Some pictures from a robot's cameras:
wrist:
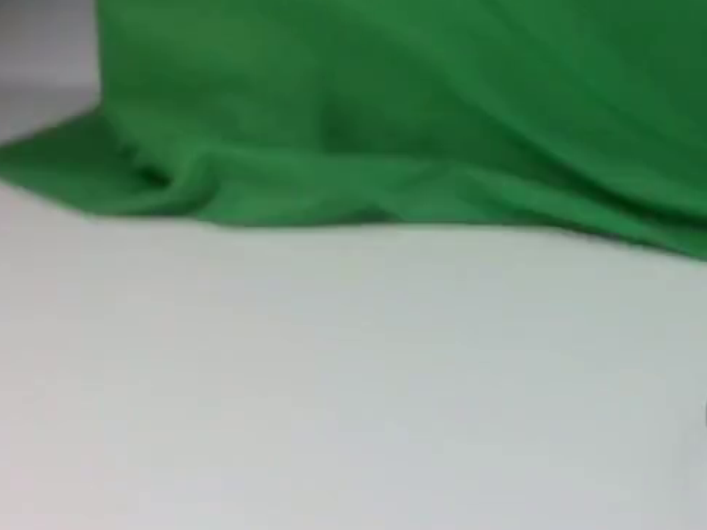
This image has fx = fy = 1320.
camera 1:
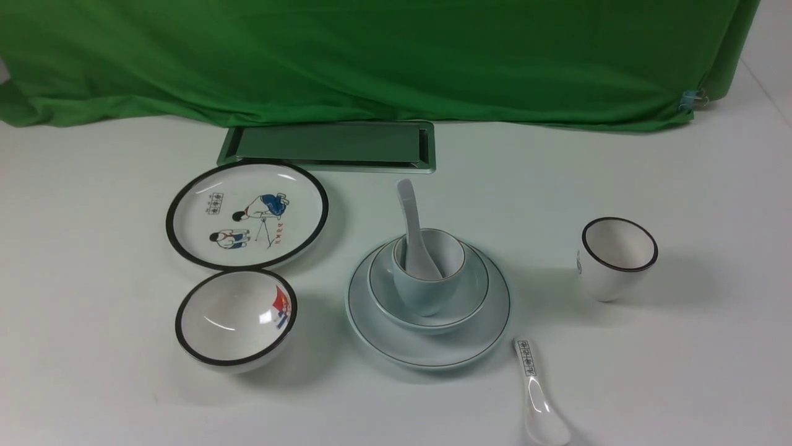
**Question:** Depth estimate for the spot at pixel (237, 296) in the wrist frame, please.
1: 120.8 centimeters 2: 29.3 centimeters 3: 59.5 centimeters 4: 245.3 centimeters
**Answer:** 3

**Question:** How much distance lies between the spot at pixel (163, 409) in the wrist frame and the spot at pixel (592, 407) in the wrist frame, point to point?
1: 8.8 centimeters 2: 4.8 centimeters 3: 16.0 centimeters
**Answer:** 3

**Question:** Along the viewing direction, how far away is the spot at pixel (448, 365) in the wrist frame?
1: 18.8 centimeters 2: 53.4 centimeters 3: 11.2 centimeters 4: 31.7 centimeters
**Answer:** 2

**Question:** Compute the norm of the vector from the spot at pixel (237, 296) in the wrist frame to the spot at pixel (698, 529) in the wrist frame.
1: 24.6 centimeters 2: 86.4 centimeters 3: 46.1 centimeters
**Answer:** 1

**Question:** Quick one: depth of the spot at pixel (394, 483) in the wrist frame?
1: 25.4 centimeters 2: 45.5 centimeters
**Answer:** 2

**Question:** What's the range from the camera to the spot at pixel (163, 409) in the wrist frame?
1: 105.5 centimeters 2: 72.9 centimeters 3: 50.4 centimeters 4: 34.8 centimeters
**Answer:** 3

